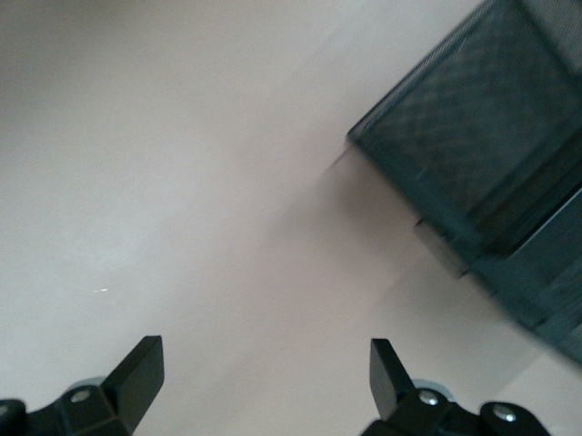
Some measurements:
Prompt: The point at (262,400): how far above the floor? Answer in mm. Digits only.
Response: 0

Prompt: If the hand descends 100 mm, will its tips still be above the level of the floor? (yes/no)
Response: Yes

